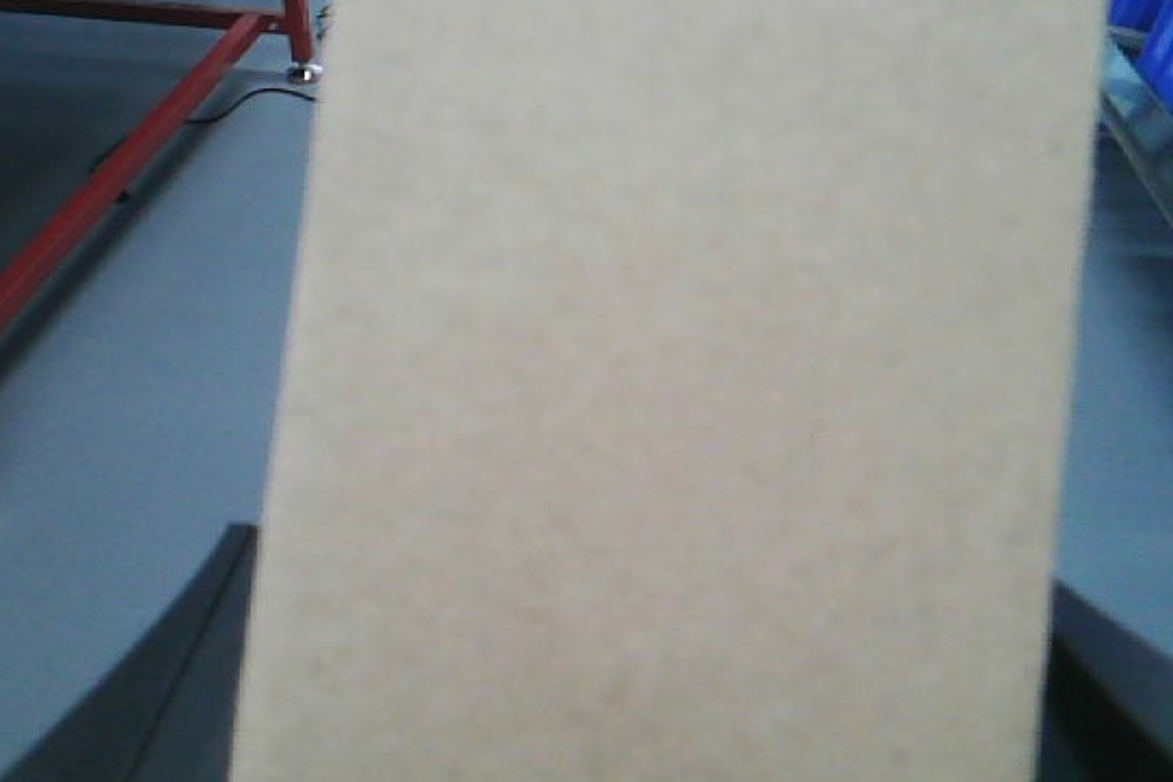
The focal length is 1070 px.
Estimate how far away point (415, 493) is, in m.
0.074
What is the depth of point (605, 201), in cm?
7.4
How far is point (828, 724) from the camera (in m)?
0.073
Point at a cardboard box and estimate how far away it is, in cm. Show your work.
Position in the image: (696, 355)
Opposite edges: (295, 298), (1073, 373)
Span in the image = sqrt((1073 - 295)^2 + (373 - 298)^2) = 782 px
Physical span ≈ 5.5 cm
Distance from the camera = focal length * physical span / span in the image = 1070 * 5.5 / 782 = 7.5 cm
